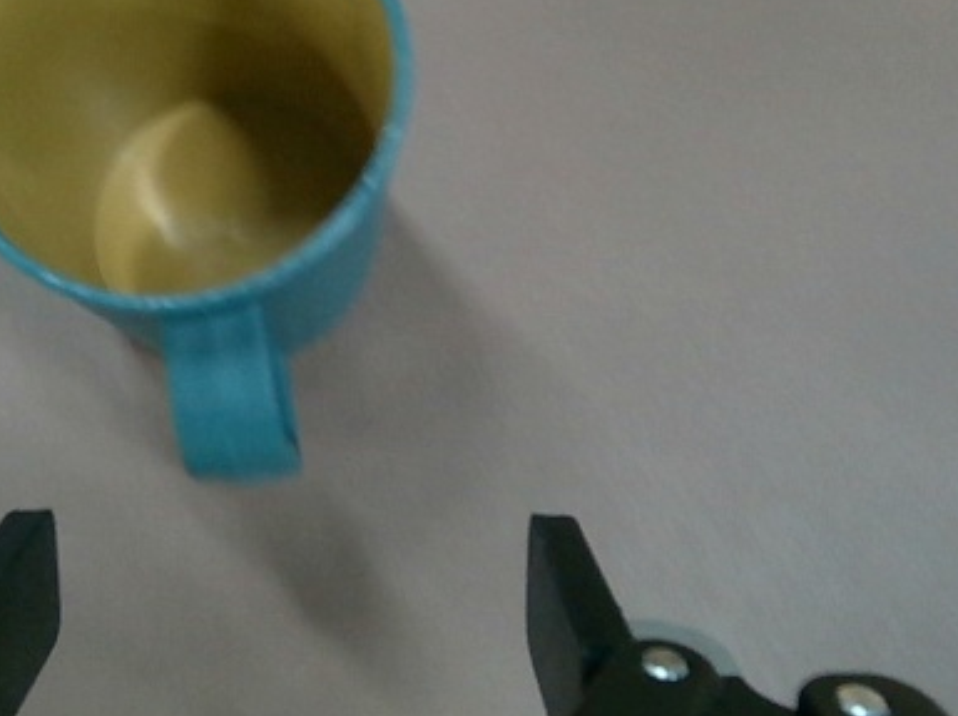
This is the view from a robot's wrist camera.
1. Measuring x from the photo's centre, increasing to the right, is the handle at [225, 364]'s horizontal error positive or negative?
negative
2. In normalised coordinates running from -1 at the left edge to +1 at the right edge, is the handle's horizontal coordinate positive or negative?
negative
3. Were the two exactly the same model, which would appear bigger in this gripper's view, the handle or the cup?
the handle
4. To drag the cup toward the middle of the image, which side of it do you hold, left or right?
right
